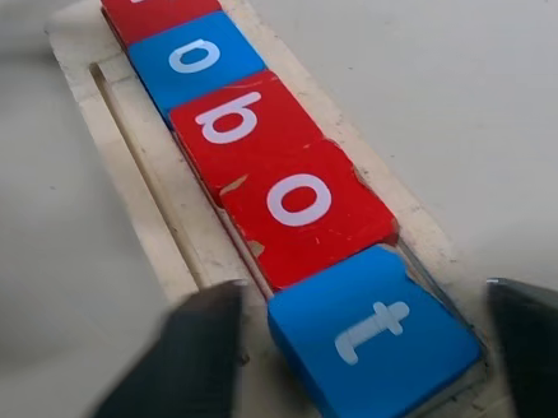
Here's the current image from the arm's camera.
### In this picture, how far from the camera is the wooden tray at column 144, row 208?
12.9 cm.

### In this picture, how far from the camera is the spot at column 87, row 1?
18.1 cm.

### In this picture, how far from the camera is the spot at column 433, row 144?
13.3 cm.

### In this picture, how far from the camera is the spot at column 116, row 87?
15.5 cm.

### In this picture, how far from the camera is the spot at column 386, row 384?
8.6 cm.

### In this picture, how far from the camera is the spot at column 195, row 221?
12.4 cm.

